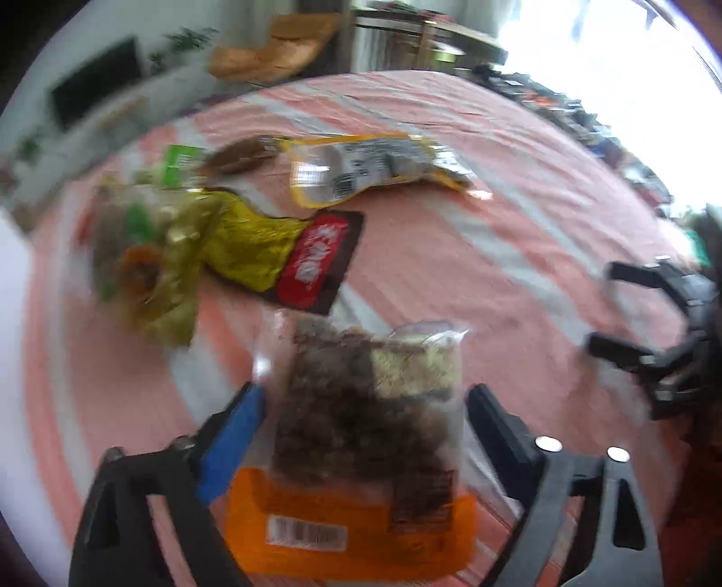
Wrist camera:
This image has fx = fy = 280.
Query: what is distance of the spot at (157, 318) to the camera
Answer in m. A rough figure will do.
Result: 0.10 m
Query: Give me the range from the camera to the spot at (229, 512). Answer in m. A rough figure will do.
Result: 0.09 m
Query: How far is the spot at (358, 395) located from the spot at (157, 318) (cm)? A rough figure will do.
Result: 9 cm
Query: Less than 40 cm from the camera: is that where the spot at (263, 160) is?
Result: yes
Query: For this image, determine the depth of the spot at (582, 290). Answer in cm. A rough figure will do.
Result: 18 cm
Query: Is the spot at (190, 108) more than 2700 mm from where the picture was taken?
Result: no
